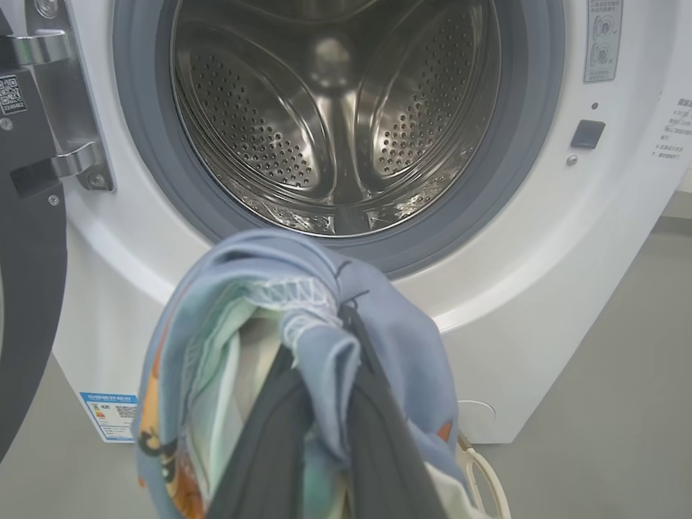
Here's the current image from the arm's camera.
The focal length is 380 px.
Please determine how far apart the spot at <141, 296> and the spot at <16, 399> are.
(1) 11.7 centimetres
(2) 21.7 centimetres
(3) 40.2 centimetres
(1)
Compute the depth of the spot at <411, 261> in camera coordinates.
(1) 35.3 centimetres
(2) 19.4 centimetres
(1)
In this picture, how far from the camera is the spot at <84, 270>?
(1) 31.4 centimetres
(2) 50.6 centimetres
(1)
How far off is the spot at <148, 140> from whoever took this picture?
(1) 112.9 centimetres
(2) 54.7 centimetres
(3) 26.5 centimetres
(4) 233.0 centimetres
(3)
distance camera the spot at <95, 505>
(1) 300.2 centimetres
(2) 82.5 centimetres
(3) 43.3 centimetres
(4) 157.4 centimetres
(3)
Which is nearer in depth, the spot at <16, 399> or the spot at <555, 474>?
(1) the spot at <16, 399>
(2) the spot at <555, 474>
(1)
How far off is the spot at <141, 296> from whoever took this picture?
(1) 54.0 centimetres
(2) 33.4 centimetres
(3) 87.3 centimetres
(2)
